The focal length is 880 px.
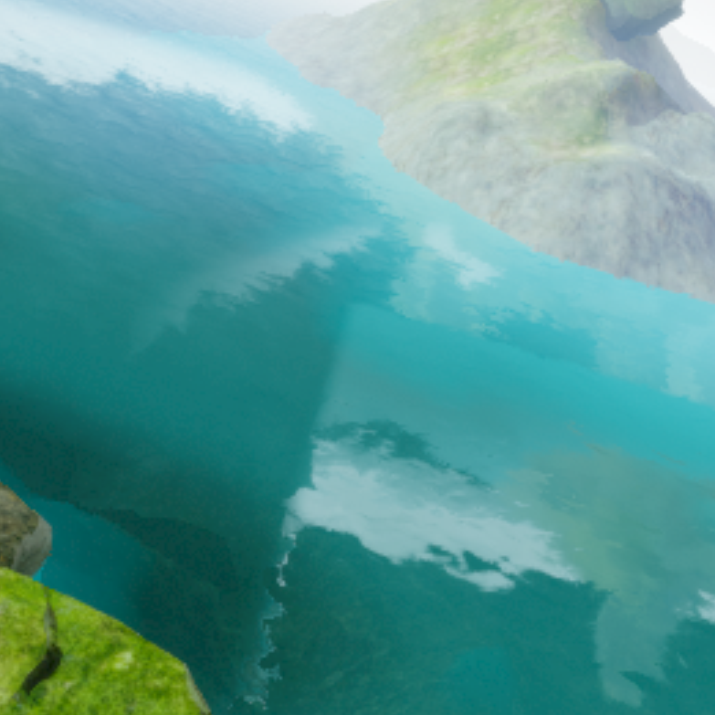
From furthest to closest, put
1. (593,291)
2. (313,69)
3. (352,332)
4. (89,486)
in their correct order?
(313,69), (593,291), (352,332), (89,486)

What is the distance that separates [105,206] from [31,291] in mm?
6590

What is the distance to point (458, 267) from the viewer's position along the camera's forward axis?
1509 inches

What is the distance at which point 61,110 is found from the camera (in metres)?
59.6

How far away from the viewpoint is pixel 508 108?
45797 mm

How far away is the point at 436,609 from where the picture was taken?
82.0 feet

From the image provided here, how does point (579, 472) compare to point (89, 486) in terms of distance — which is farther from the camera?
point (579, 472)

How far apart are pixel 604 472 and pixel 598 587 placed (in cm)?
466

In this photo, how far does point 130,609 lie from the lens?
776 inches

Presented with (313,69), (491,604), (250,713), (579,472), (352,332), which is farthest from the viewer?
(313,69)

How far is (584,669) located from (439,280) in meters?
17.6

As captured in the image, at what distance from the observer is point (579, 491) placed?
105 feet

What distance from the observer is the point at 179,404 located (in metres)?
33.9

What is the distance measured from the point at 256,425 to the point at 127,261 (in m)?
10.6

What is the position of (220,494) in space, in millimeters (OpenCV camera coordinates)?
(-4110, 4243, 28631)

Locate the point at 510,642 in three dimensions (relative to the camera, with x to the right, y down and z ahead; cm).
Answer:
(440, 792, 2451)

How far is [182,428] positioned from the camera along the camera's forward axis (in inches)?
1314

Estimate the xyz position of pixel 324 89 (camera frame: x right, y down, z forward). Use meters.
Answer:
(-1.97, -18.55, 60.26)

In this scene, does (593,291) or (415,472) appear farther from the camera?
(593,291)

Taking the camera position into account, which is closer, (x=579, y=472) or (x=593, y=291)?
(x=579, y=472)

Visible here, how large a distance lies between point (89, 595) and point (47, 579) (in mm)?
1151

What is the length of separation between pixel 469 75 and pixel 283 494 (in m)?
35.4

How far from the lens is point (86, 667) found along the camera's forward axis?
9439 mm
